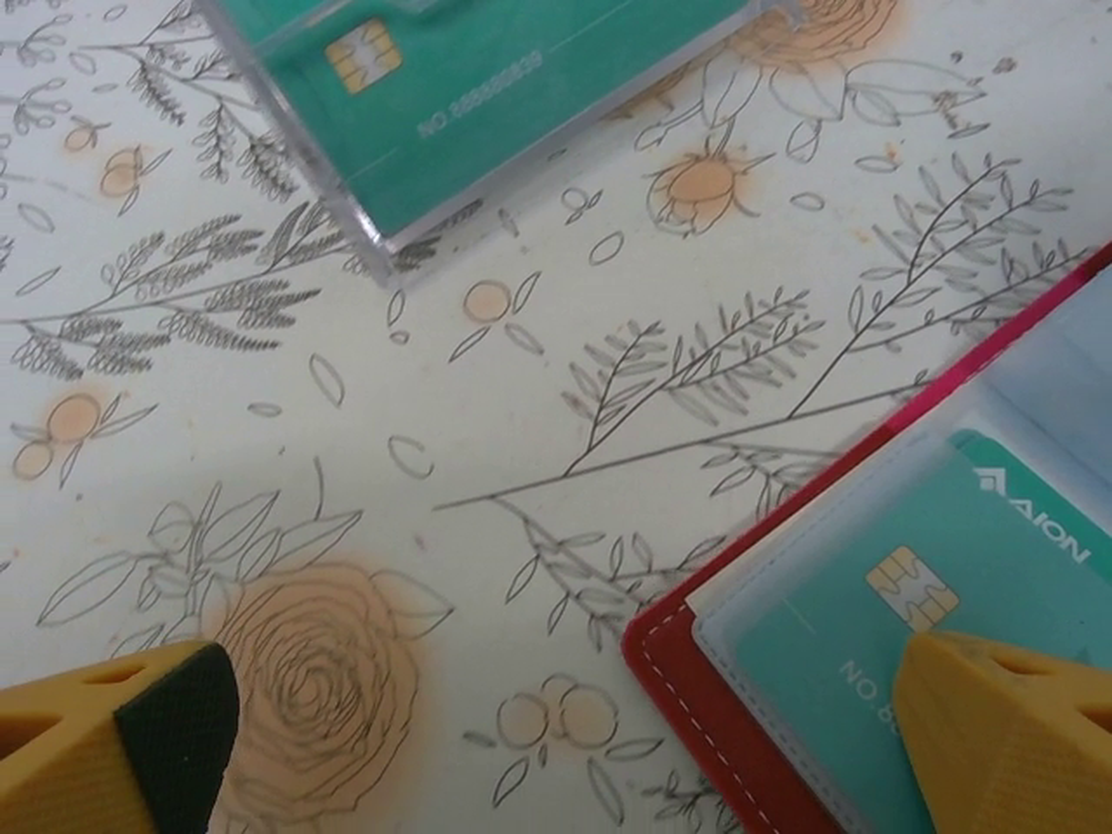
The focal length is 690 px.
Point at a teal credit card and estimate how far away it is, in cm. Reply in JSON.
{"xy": [817, 635], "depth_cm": 10.2}
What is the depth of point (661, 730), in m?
0.106
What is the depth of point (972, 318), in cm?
12.0
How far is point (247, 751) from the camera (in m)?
0.114
